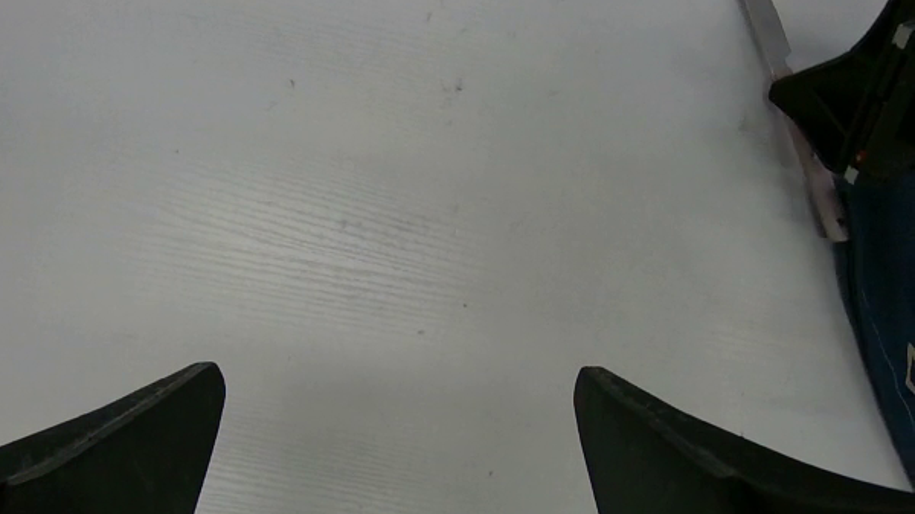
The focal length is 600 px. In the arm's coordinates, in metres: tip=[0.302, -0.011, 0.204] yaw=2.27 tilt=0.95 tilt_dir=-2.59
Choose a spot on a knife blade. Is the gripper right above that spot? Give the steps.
Knife blade: pixel (763, 17)
Spot straight below the gripper: (345, 357)
Offset right in the image ≈ 0.264 m
Offset up in the image ≈ 0.219 m
Image right, in the arm's axes = (cos(yaw), sin(yaw)) = (cos(2.27), sin(2.27)) = (-0.644, 0.765)
Image up, in the arm's axes = (-sin(yaw), cos(yaw)) = (-0.765, -0.644)
Move = offset right × image right + offset up × image up = 0.264 × (-0.644, 0.765) + 0.219 × (-0.765, -0.644) = (-0.338, 0.061) m
Target = tip + move = (0.302, -0.011) + (-0.338, 0.061) = (-0.036, 0.050) m
Distance to move = √((-0.338)² + 0.061²) = 0.343 m
Lined up (within 0.02 m)? 0.343 ≥ 0.02, so no
